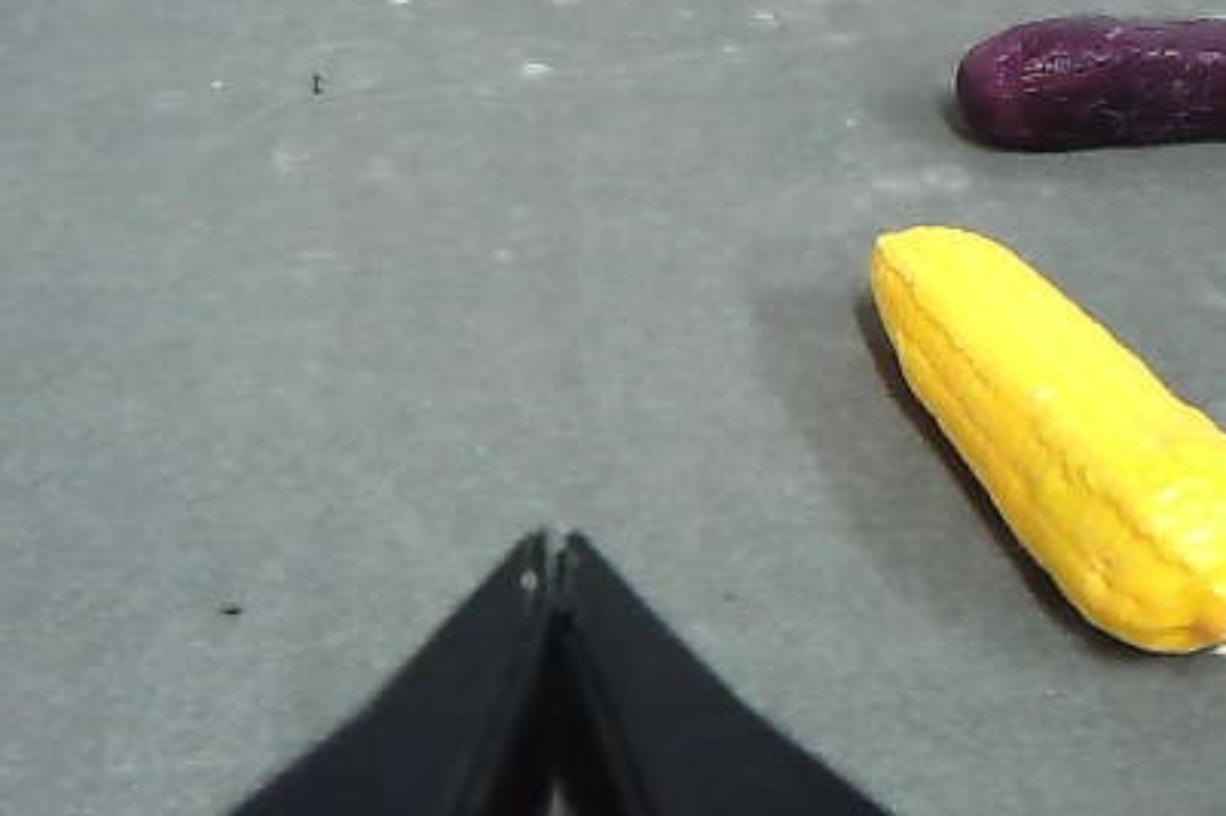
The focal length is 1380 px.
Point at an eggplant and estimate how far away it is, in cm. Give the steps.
Position in the image: (1062, 84)
Edges: (1216, 19), (1216, 139)
Size in the image = 139 − 19 = 120 px
Actual size ≈ 3.8 cm
Distance from the camera = focal length × actual size / size in the image = 1380 × 3.8 / 120 = 43.7 cm
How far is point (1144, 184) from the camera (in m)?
0.436
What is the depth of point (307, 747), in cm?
24.7
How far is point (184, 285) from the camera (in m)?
0.372
